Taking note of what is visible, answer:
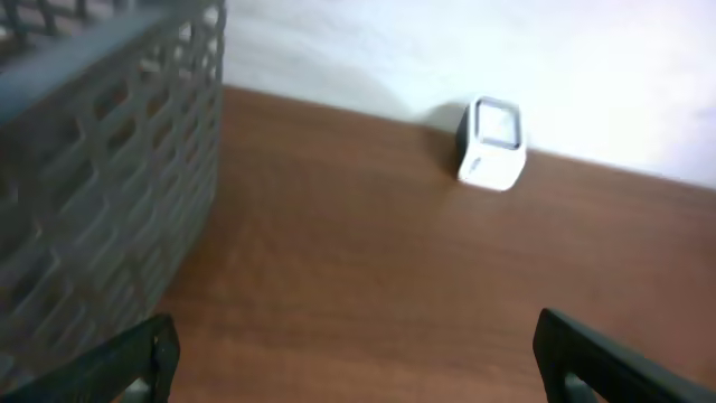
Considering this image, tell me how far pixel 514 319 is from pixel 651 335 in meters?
0.179

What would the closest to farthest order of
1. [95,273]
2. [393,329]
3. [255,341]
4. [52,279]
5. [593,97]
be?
[52,279]
[95,273]
[255,341]
[393,329]
[593,97]

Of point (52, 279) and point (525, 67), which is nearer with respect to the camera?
point (52, 279)

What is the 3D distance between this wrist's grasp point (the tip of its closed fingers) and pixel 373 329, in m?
0.291

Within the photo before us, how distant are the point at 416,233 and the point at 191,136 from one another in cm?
29.8

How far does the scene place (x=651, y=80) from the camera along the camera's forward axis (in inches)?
22.40

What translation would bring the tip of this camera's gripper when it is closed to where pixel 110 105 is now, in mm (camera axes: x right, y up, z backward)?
(-113, 78, -69)

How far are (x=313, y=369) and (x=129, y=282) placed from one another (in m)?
0.174

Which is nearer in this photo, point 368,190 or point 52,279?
point 52,279

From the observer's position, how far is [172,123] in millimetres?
233

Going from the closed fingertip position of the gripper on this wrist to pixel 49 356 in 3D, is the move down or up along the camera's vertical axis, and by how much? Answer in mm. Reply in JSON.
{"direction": "down", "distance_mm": 44}

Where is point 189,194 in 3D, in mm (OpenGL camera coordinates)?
(-144, 7, -306)

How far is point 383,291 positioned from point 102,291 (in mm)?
264

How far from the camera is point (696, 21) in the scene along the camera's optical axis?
507 mm

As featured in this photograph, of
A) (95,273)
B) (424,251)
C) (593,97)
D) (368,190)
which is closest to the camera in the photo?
(95,273)

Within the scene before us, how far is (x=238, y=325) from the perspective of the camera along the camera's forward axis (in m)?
0.346

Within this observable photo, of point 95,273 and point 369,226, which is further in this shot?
point 369,226

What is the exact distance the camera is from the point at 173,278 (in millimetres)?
364

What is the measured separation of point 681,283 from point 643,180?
24.5 centimetres

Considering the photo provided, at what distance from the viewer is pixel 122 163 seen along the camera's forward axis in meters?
0.188

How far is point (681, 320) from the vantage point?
1.497 ft

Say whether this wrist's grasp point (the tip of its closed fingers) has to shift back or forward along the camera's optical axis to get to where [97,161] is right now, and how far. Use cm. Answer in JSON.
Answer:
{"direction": "forward", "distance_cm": 7.2}

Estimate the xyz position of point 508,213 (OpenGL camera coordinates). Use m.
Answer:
(0.219, -0.016, -0.534)

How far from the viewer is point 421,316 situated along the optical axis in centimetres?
39.1

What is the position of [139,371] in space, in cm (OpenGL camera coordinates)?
(-4.8, -3.7, -7.9)

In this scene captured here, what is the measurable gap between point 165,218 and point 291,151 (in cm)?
28.1

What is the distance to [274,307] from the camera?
0.365m
